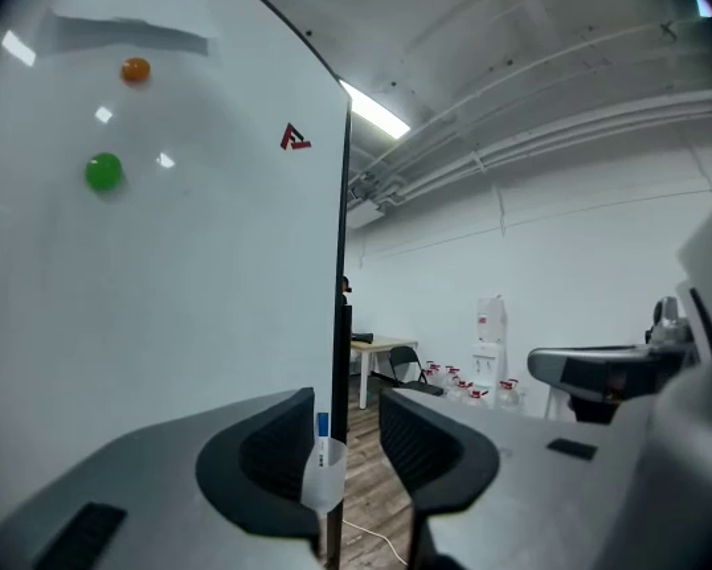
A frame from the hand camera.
Find the depth of the point at (441,254). 271.3 cm
From where this photo was taken, how far away is the point at (379,230)? 386.4 cm
Am I right that the point at (203,303) is closer to the camera than the point at (236,155), or not? yes
Which of the point at (310,238) or the point at (267,146) is the shorter distance from the camera? the point at (267,146)
